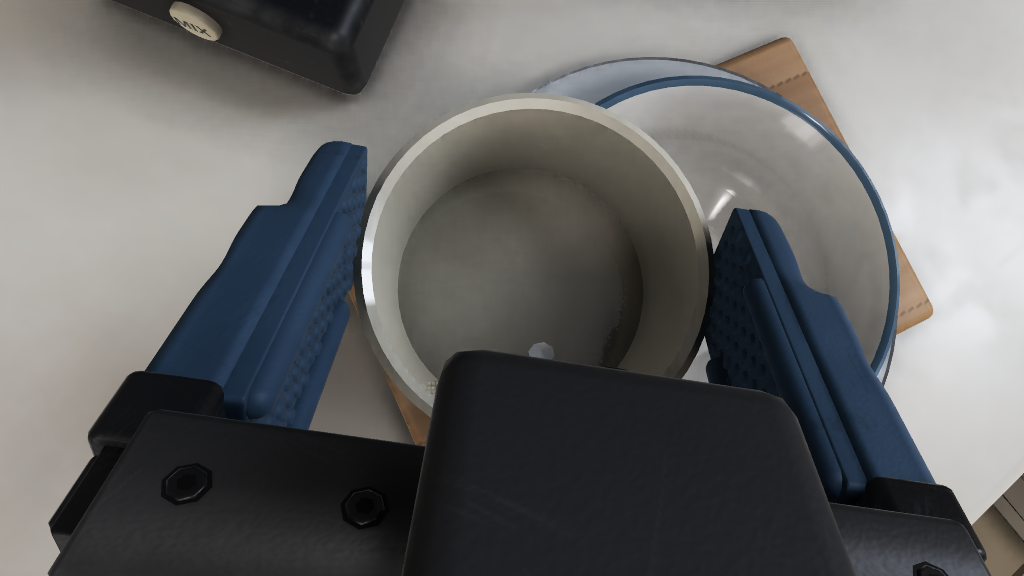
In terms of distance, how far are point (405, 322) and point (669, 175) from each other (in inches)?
3.18

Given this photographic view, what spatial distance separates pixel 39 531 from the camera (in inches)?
10.60

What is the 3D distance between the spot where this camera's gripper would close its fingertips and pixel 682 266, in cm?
3.7

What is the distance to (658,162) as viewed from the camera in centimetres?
15.9

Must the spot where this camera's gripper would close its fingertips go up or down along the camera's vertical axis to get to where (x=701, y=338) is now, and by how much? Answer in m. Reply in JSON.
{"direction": "down", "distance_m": 0.026}

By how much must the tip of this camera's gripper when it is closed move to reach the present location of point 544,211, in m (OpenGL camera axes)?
(0.002, 0.008, -0.035)

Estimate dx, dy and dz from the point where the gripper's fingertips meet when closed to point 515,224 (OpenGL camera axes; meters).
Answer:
(-0.006, 0.004, -0.033)

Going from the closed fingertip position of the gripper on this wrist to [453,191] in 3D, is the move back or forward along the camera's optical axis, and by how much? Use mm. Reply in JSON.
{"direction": "forward", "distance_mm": 33}

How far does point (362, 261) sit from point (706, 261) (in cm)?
7.9

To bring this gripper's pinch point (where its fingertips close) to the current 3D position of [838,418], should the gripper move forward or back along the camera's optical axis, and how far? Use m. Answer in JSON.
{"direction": "back", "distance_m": 0.055}

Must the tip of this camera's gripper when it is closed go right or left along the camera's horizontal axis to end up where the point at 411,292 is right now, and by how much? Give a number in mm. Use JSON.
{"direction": "left", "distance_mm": 35}

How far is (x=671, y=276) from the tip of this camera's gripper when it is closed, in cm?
3.9

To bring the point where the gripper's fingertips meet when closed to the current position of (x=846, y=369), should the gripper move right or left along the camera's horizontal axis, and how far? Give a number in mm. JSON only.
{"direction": "right", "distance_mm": 49}

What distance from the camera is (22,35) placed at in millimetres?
297

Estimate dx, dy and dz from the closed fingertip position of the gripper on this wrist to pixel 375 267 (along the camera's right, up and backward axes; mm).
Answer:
(-39, -10, 4)

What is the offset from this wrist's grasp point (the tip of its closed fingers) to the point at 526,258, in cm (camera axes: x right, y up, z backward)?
(-0.3, -0.6, -3.2)

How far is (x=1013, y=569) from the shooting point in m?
1.23

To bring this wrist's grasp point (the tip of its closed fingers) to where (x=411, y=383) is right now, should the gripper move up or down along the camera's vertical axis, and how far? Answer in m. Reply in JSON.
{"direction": "down", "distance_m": 0.035}

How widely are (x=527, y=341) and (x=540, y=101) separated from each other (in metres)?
0.07

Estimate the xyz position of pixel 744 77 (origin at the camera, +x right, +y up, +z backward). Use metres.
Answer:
(0.102, 0.092, -0.291)
